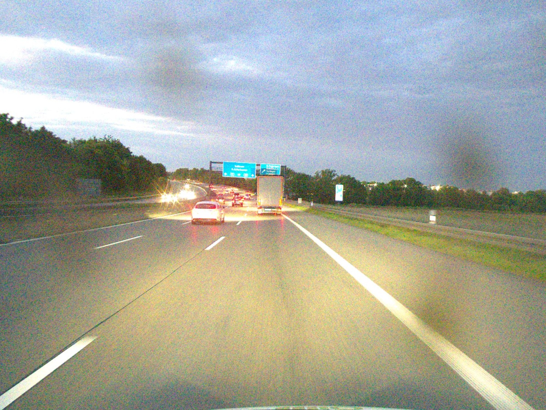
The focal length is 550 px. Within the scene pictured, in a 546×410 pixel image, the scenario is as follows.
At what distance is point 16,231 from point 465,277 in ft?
55.9

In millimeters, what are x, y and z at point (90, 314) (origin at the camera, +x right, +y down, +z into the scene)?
(-2442, 1399, 7474)

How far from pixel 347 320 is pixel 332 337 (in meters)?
1.03

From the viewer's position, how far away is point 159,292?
30.7 feet

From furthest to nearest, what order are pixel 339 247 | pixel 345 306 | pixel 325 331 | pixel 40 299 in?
pixel 339 247 → pixel 40 299 → pixel 345 306 → pixel 325 331

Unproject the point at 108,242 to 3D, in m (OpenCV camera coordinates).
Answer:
(-6.01, 1.30, 20.33)

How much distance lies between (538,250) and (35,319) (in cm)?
1057

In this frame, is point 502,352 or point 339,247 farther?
point 339,247

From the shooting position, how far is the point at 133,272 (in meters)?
12.0

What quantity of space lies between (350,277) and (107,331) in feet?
19.1

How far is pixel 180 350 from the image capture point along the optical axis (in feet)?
18.7

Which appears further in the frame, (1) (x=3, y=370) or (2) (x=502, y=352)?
(2) (x=502, y=352)

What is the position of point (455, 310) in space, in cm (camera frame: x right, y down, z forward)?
(262, 144, 784)

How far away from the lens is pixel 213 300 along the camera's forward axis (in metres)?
8.60

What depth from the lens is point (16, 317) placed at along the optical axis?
724cm

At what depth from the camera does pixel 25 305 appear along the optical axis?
320 inches

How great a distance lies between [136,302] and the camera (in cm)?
843

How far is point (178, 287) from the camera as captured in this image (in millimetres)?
9884

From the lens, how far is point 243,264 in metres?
13.5

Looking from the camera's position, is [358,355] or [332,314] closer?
[358,355]

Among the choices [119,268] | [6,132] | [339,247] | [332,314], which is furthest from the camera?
[6,132]

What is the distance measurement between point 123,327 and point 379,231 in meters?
22.7

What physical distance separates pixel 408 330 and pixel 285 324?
151 cm
